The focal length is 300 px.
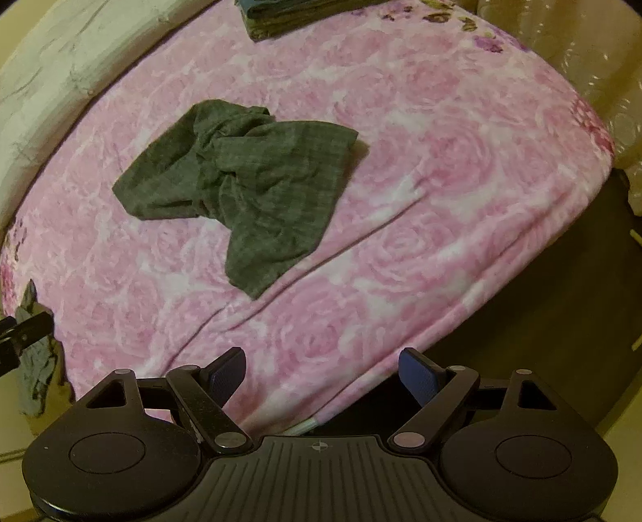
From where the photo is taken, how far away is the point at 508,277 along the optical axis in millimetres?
330

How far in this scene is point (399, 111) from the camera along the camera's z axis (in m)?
0.40

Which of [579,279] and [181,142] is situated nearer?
[181,142]

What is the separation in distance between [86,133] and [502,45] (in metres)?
0.99

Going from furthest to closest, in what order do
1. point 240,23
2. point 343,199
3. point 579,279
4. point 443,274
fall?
point 579,279 → point 240,23 → point 343,199 → point 443,274

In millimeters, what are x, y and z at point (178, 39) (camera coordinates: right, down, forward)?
(-375, -598, 593)

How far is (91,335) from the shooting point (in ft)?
1.52

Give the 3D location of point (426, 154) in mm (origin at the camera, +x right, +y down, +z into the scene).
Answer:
(141, -144, 378)

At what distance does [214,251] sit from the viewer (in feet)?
1.42

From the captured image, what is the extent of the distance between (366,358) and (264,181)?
0.26m

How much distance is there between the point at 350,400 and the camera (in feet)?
1.16

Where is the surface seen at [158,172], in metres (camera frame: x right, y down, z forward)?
(-0.297, -0.166, 0.491)

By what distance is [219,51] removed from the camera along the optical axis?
539 mm

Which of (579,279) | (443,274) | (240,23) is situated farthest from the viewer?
(579,279)

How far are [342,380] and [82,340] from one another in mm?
524

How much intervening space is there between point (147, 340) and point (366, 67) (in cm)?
57.5

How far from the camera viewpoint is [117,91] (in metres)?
0.60

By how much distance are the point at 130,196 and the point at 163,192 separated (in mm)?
85

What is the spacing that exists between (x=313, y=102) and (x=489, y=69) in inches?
12.01

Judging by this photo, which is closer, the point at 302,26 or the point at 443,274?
the point at 443,274

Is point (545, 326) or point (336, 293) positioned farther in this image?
point (545, 326)

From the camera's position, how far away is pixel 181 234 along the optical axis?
45.5cm

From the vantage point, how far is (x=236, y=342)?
383mm
